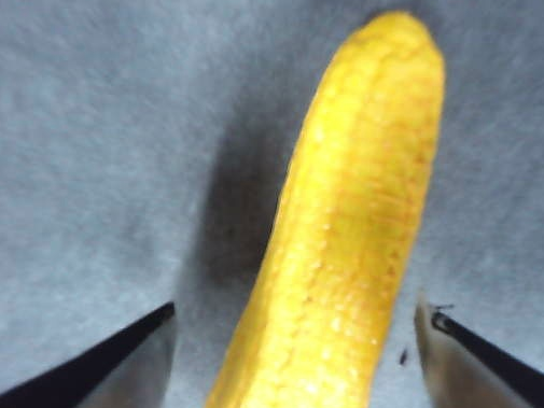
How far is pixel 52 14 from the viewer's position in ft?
0.452

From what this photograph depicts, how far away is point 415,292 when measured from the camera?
15.1cm

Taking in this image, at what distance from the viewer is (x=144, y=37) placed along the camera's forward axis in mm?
139

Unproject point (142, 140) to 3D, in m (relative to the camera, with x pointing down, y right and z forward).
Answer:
(-0.018, -0.037, 0.143)

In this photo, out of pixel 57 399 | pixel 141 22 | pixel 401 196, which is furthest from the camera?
pixel 141 22

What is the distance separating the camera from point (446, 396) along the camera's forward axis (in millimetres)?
109

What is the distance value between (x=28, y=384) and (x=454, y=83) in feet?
0.424

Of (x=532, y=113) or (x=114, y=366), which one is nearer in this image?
(x=114, y=366)

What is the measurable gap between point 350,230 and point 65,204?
85mm

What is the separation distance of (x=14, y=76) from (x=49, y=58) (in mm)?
11

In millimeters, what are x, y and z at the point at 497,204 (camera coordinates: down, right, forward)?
(0, 70, 147)

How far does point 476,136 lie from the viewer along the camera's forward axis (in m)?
0.144

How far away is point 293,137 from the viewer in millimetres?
143

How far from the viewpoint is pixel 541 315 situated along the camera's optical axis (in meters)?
0.153

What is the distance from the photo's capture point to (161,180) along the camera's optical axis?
14.5cm

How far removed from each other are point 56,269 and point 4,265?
15 mm

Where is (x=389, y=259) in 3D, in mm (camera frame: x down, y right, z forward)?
(13, 28, 113)

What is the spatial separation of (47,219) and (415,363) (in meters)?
0.122

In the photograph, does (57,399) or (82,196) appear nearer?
(57,399)

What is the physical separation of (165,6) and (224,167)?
4.6 cm

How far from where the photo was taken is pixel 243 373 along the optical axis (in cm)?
11.8

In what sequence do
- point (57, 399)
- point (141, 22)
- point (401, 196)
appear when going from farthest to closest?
point (141, 22) → point (401, 196) → point (57, 399)

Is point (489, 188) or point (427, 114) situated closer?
point (427, 114)
